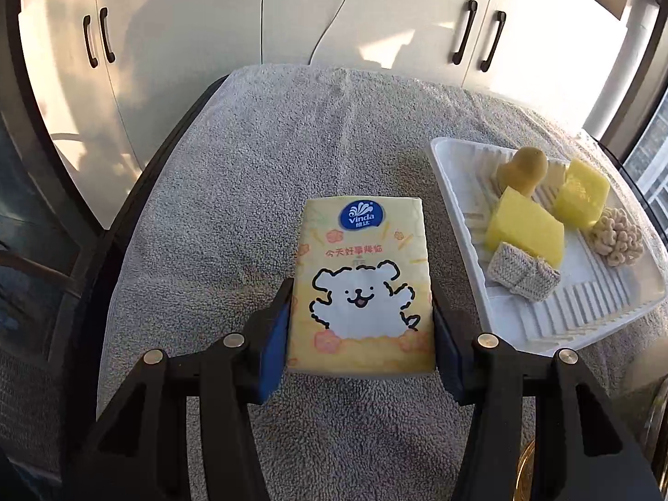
Which is closer to the camera if you compare the grey towel at (283, 136) and the yellow tissue pack at (362, 310)?
Answer:
yellow tissue pack
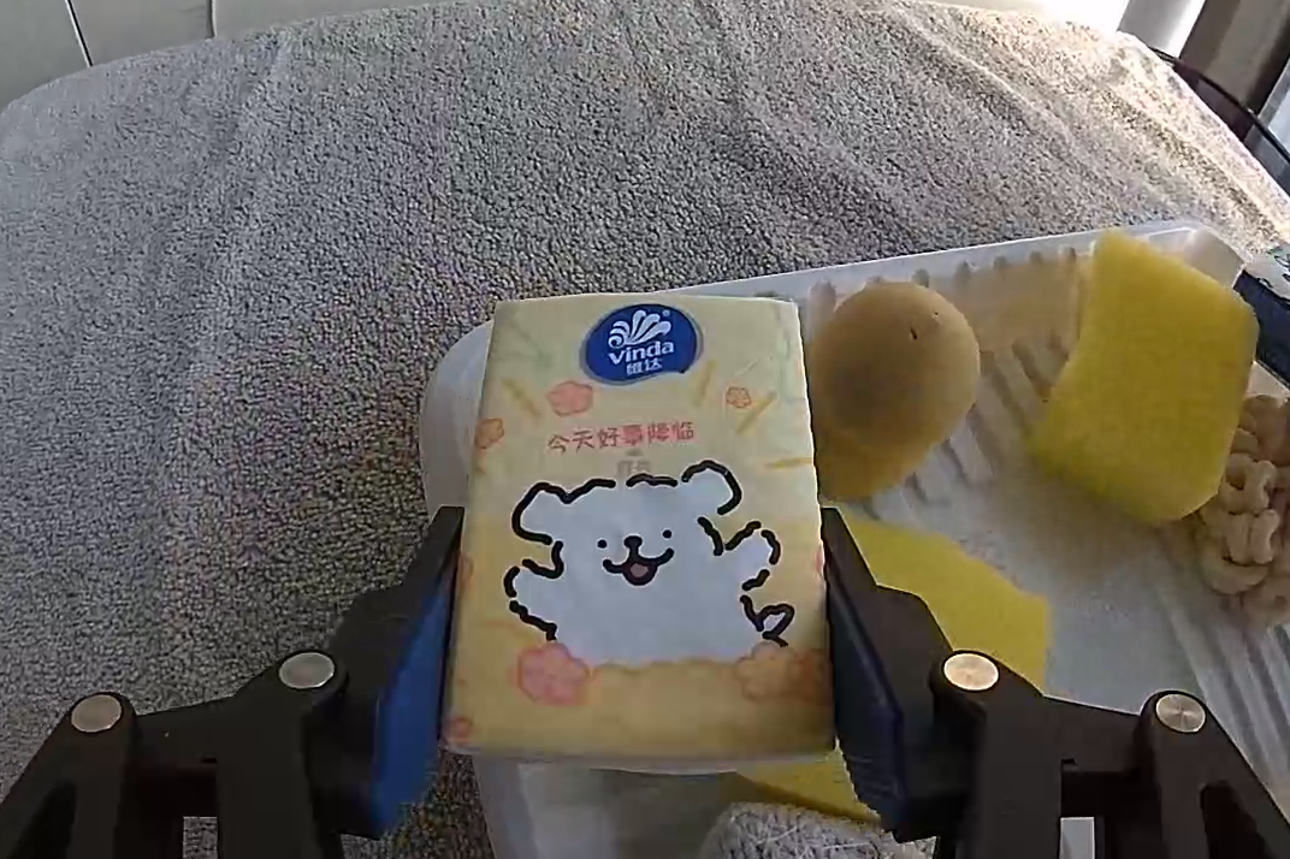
Which is closer to the camera if you compare the grey towel at (129, 458) and the yellow tissue pack at (637, 599)?
Answer:
yellow tissue pack
